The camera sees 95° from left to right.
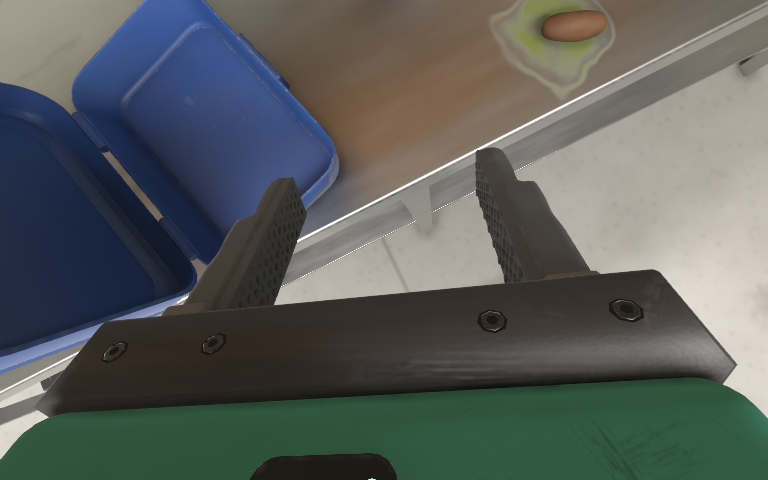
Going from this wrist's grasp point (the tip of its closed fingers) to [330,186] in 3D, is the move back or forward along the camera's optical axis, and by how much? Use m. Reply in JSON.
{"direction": "forward", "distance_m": 0.150}

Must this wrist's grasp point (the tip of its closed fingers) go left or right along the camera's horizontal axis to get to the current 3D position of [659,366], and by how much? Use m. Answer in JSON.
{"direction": "right", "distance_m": 0.037}

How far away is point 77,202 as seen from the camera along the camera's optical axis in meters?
0.266

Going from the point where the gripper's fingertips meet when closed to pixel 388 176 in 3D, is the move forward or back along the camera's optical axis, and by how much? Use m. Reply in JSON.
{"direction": "forward", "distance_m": 0.143}

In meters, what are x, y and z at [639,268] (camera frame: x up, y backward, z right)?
(-0.087, -1.088, 0.783)

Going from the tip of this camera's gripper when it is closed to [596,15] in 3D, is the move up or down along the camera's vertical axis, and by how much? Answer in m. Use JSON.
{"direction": "up", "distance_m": 0.138}

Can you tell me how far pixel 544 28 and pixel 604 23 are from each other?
0.134 feet

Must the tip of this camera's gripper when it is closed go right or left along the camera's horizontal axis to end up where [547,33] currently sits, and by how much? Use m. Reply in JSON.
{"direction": "right", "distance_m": 0.122}

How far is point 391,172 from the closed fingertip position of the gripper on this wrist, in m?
0.147

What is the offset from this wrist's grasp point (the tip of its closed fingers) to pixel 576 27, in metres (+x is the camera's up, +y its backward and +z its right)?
(0.131, -0.108, 0.140)

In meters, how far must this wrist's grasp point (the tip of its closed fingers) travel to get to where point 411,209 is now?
0.367

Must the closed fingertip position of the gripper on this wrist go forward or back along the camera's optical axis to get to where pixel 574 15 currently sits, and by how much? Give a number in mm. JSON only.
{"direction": "forward", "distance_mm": 106}

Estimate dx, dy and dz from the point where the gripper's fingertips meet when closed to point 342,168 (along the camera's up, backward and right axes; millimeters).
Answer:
(37, -149, -36)

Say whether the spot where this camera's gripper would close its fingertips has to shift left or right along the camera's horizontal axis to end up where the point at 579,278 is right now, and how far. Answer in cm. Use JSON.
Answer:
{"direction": "right", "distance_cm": 3.4}

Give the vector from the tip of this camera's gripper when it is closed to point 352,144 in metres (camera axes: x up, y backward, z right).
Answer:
(0.057, -0.149, -0.027)

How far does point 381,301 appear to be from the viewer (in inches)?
2.64

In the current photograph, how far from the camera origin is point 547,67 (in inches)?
10.98

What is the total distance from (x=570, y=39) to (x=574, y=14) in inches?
0.63

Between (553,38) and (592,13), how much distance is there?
2.8cm

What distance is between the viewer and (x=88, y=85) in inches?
11.77
